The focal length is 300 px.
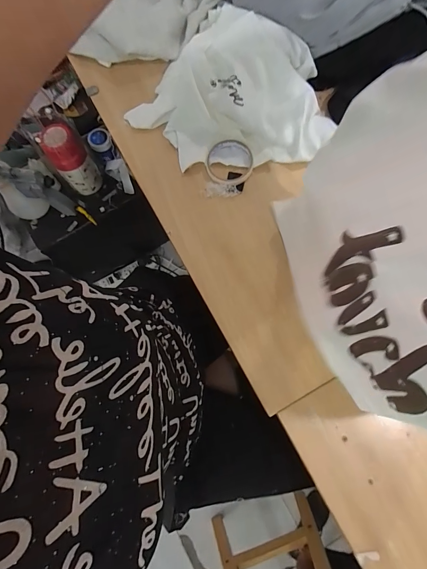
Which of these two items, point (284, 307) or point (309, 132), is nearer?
point (284, 307)

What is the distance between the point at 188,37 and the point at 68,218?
1.938ft

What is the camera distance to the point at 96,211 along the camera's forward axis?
93.4cm

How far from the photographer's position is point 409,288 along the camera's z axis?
296 mm

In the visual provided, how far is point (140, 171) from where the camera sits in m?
0.574

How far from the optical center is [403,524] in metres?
0.430

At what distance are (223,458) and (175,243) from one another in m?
0.380

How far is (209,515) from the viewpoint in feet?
3.679

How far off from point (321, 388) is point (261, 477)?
7.52 inches

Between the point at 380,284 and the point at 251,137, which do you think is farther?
the point at 251,137

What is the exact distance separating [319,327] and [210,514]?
42.61 inches

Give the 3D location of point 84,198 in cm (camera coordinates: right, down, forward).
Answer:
(-40.2, -26.8, 94.7)

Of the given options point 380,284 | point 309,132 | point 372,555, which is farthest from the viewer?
point 309,132

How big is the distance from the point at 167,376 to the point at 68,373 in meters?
0.187

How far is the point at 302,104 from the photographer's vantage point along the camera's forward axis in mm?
538

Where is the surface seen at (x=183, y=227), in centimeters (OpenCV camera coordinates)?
(-5.3, -10.2, 54.3)

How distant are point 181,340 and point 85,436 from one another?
287mm

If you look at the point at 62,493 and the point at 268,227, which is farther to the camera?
the point at 268,227

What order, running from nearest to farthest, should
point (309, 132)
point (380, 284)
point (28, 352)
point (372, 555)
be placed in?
point (28, 352) < point (380, 284) < point (372, 555) < point (309, 132)

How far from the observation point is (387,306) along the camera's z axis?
31.8 cm

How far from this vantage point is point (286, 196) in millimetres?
530

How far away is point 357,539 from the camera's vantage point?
42.6 cm

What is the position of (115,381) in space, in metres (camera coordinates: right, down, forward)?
(-0.067, 0.066, 0.206)
